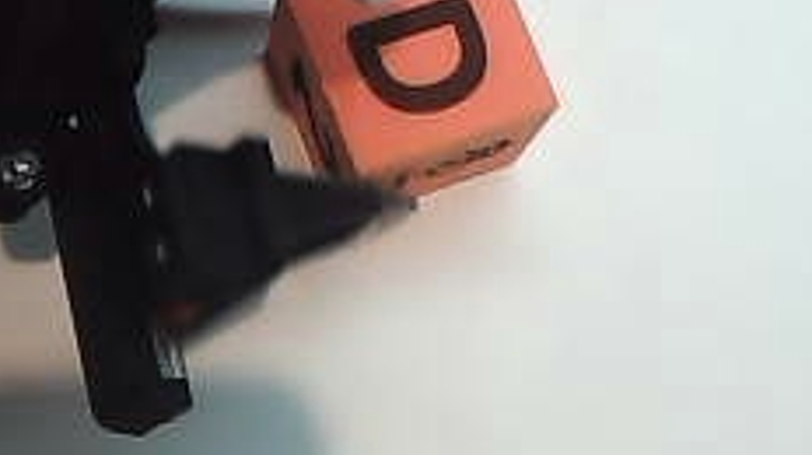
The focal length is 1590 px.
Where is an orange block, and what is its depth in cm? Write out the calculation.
Pixel: (418, 89)
Edges: (289, 109), (523, 25)
Size in pixels = √((523 − 289)² + (109 − 25)²) = 249 px
Actual size ≈ 6.2 cm
Depth = focal length × actual size ÷ size in pixels = 1590 × 6.2 ÷ 249 = 39.6 cm
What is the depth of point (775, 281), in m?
0.43
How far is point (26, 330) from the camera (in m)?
0.39
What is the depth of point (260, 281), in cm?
29.8
